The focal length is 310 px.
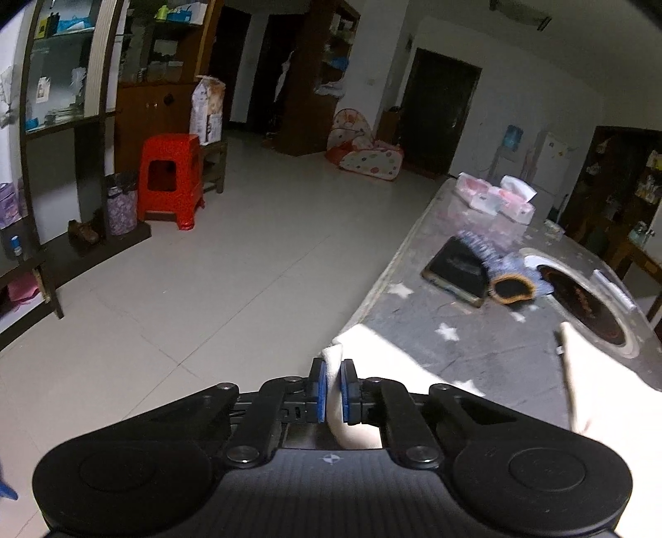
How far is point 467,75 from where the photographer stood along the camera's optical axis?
3.520 metres

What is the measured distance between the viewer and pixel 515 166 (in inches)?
151.16

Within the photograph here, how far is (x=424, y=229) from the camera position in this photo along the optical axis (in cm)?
45.6

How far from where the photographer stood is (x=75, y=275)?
1.055 metres

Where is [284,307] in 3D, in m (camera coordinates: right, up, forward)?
(-0.203, -0.069, 1.274)

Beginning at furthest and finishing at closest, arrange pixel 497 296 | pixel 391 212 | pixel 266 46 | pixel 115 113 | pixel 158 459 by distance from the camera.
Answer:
pixel 266 46, pixel 391 212, pixel 115 113, pixel 497 296, pixel 158 459

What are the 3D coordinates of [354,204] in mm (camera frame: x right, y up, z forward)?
(178, 709, 2452)

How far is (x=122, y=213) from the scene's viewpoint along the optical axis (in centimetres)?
120.9

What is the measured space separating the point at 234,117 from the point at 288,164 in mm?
2086

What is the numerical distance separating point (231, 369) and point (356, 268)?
0.922 metres

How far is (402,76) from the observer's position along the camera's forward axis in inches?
150.53

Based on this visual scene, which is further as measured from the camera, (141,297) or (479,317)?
(141,297)

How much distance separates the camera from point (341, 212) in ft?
7.397

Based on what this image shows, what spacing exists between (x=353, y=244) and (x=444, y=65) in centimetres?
395.5

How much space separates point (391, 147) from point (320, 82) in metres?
1.224

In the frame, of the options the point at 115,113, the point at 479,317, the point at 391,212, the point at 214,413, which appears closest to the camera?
the point at 214,413

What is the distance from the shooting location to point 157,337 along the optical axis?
96.8cm

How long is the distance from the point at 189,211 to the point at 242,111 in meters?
3.528

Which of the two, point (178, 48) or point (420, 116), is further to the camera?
point (420, 116)

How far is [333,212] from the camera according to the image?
2222 mm

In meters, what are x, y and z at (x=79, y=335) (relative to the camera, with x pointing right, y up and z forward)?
(-0.942, -0.165, 0.845)

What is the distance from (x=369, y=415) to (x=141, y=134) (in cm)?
191.8

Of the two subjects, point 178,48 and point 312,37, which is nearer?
point 178,48
